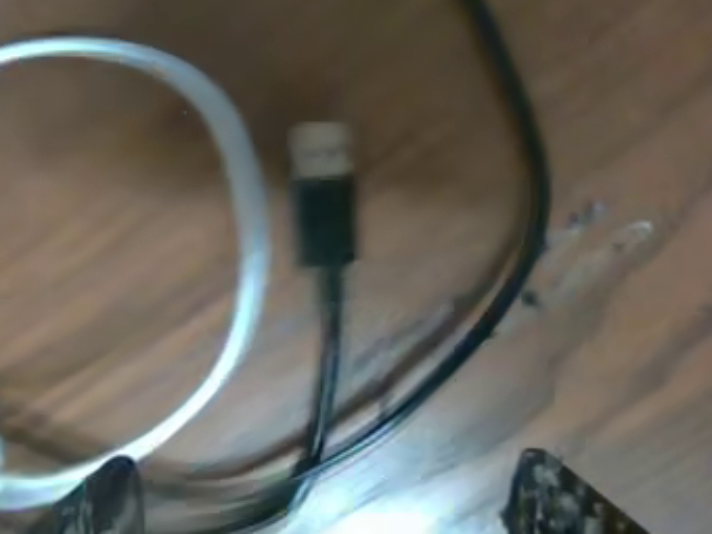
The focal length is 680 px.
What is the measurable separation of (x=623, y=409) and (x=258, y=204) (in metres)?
0.102

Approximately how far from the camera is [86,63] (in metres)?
0.161

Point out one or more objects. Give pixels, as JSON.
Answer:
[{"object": "white cable", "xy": [74, 49]}, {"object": "black cable", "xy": [535, 160]}]

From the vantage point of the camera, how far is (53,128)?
0.163m

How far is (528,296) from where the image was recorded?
16.7 centimetres

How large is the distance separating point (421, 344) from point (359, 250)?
0.028 metres

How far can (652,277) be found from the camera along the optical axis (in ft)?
0.546

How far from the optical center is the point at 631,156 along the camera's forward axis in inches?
6.43

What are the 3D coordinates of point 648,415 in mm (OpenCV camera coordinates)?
(71, 37, 170)

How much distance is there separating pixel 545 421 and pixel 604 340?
25 millimetres

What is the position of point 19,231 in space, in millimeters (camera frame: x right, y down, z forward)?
(-84, -9, 165)

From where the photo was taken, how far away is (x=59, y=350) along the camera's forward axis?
0.168 metres

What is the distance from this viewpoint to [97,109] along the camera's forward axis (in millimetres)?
162

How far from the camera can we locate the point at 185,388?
0.169 metres

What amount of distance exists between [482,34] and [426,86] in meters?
0.017
